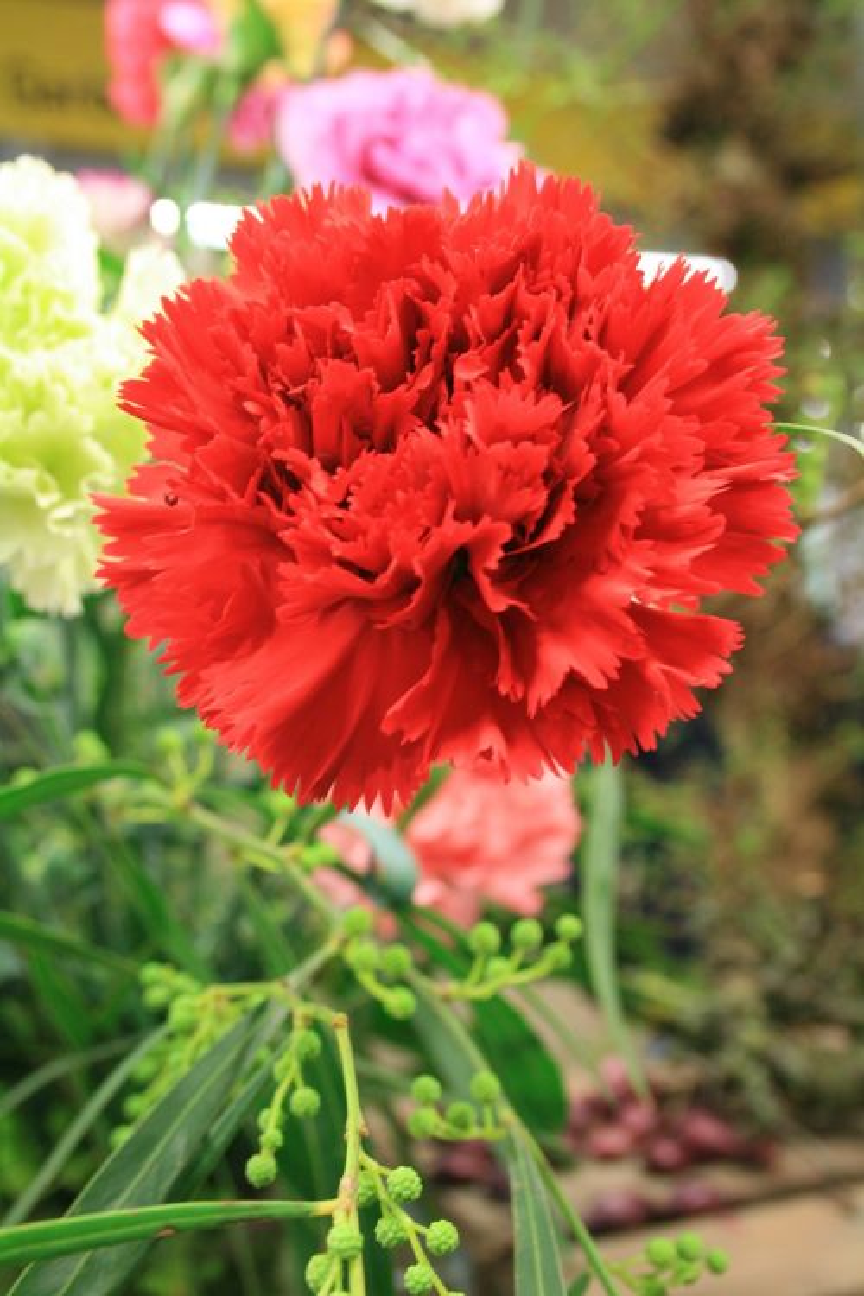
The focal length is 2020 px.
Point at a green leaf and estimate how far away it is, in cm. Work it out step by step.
Location: (605, 906)
Opposite edges: (598, 768), (640, 1089)
Apparent size = sqrt((640 - 598)^2 + (1089 - 768)^2) = 324 px
Actual size: about 5.9 cm
Depth = focal length * actual size / apparent size = 2020 * 5.9 / 324 = 36.8 cm
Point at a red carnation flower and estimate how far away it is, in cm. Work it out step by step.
Location: (444, 489)
Opposite edges: (108, 562), (766, 422)
Apparent size = sqrt((766 - 108)^2 + (562 - 422)^2) = 673 px
Actual size: about 7.9 cm
Depth = focal length * actual size / apparent size = 2020 * 7.9 / 673 = 23.7 cm
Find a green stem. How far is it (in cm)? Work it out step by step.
Location: (260, 854)
Opposite edges: (187, 804), (332, 909)
Apparent size = sqrt((332 - 187)^2 + (909 - 804)^2) = 179 px
Actual size: about 2.7 cm
Depth = focal length * actual size / apparent size = 2020 * 2.7 / 179 = 30.5 cm
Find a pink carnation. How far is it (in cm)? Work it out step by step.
Location: (476, 845)
Opposite edges: (320, 873), (579, 825)
Apparent size = sqrt((579 - 320)^2 + (873 - 825)^2) = 263 px
Actual size: about 5.1 cm
Depth = focal length * actual size / apparent size = 2020 * 5.1 / 263 = 39.2 cm
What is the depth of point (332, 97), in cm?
36.5
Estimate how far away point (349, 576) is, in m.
0.23
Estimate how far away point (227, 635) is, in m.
0.24
